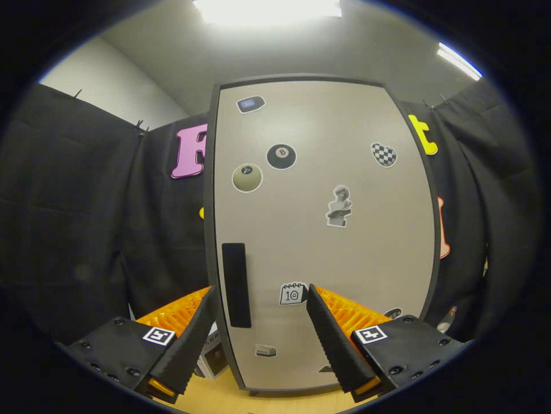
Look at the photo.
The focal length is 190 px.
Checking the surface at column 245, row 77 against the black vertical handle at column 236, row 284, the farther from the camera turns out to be the surface at column 245, row 77.
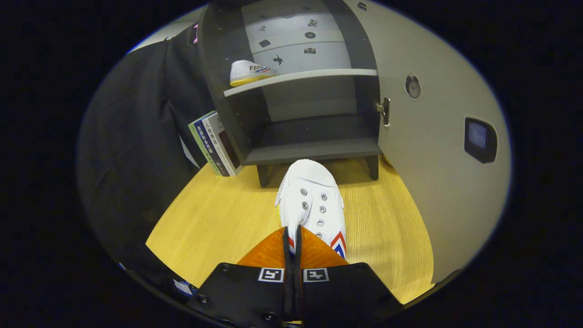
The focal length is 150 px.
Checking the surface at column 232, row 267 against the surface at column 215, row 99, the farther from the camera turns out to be the surface at column 215, row 99.
